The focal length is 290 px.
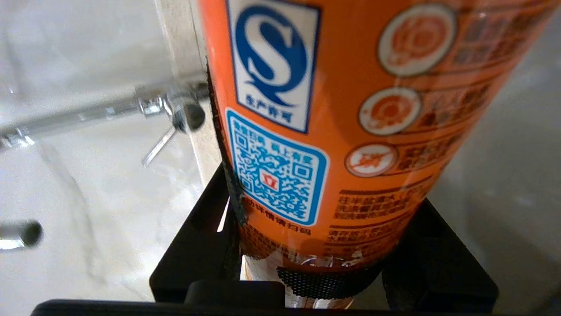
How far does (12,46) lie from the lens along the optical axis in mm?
347

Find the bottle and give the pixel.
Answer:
[350,110]

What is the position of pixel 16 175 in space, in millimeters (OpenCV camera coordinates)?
(-403, 21, 427)

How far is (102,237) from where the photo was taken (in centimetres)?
56.9

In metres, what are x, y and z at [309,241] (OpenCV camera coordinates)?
(0.007, 0.021, 0.075)

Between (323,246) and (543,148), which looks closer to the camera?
(323,246)

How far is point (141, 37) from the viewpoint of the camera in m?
0.412

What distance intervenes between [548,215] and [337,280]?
345 millimetres

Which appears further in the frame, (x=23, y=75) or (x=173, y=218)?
(x=173, y=218)

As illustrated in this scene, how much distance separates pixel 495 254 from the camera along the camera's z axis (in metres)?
0.373

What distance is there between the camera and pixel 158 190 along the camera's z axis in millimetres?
574

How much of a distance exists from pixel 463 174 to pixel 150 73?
0.472 meters

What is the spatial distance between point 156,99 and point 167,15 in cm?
13.3

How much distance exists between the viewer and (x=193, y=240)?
8.3cm

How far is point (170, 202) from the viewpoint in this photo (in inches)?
23.91

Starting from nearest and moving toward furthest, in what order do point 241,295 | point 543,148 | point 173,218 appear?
point 241,295, point 543,148, point 173,218

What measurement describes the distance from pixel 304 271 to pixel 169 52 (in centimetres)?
44.4

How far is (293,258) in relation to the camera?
0.268 feet
